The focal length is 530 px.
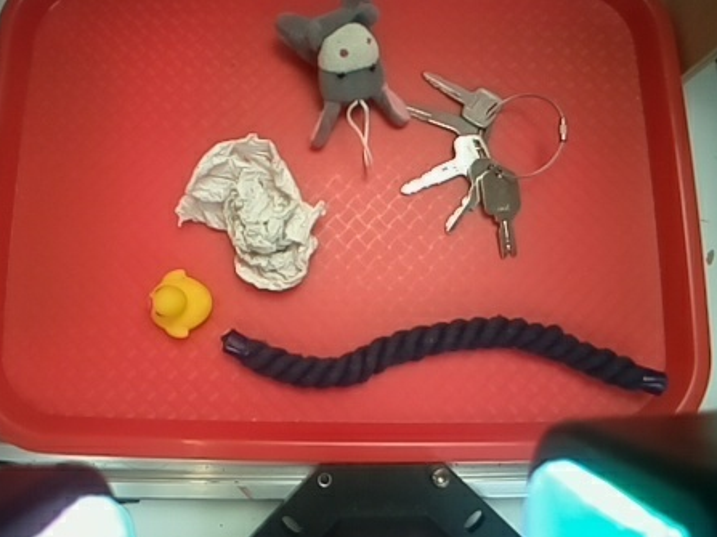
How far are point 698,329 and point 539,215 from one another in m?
0.110

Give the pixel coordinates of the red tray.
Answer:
[103, 87]

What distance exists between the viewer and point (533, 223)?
32.1 cm

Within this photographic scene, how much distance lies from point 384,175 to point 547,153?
10.2 cm

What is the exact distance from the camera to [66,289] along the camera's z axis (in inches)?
11.67

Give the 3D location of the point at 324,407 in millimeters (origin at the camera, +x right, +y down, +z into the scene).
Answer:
(-19, 78, 294)

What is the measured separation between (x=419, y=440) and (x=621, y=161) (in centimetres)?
21.2

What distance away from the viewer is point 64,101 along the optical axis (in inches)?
12.35

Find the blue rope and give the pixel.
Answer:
(443, 348)

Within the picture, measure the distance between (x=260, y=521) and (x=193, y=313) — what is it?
12.0cm

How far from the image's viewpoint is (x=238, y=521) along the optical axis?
0.279m

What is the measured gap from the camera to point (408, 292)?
0.309 m

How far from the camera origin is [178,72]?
0.321m

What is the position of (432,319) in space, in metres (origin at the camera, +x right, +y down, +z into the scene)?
(0.043, 0.030, 0.307)

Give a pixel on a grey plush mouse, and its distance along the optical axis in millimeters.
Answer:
(344, 53), 304 millimeters

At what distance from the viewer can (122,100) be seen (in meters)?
0.316

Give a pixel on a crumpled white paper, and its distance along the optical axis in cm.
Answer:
[252,209], 29.3 cm

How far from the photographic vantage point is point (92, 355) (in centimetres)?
29.1

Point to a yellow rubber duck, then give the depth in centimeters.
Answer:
(178, 305), 28.6 centimeters
